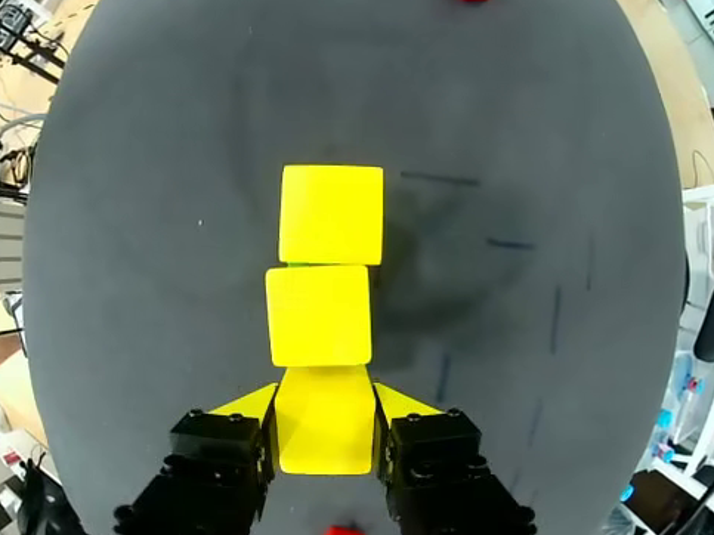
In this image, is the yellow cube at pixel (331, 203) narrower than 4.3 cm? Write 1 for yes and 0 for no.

1

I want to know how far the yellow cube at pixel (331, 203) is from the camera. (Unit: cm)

Approximately 9.1 cm.

